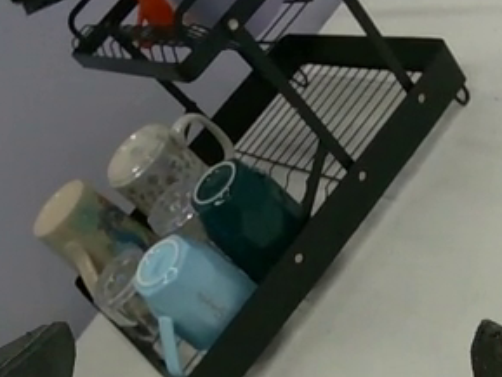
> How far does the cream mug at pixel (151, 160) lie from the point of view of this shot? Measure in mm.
roughly 696 mm
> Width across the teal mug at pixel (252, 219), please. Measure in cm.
roughly 9.5 cm
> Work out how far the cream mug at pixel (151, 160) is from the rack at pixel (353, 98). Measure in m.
roughly 0.237 m
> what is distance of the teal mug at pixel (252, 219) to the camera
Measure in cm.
roughly 58.0 cm
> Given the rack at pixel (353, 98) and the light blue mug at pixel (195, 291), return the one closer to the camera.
the light blue mug
